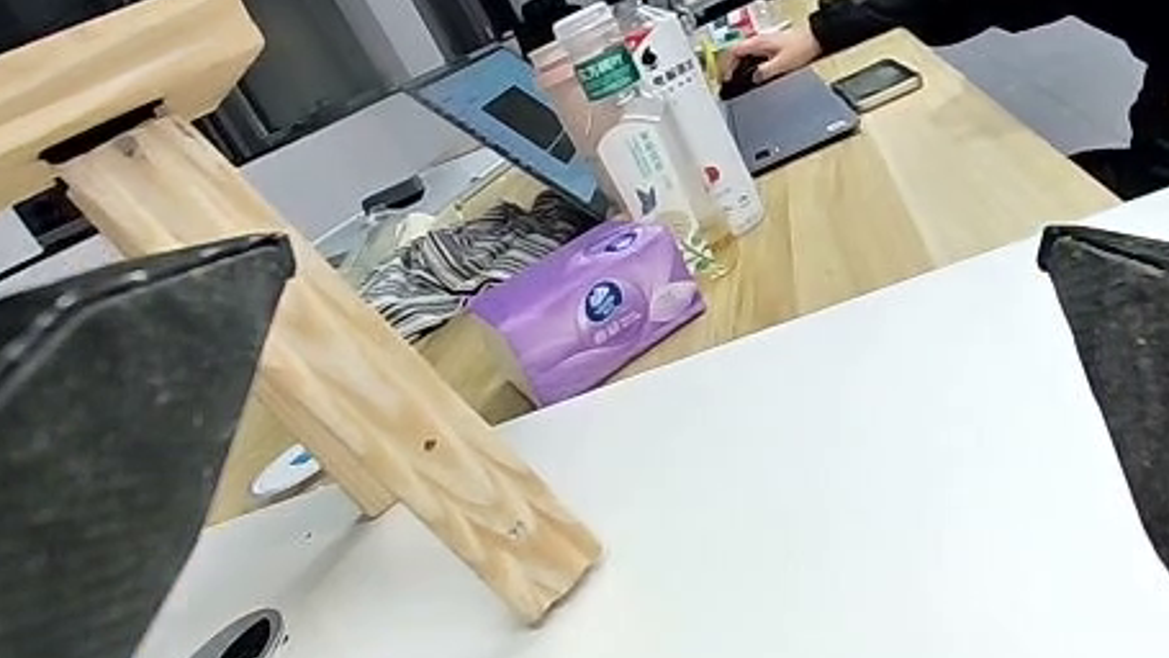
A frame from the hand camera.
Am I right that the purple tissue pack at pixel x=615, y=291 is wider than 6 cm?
yep
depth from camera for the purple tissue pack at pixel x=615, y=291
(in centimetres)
The camera is 47.7 cm from the purple tissue pack at pixel x=615, y=291.
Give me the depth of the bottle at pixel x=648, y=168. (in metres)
Approximately 0.536 m.
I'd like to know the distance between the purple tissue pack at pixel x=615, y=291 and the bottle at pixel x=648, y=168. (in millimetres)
About 101 mm.
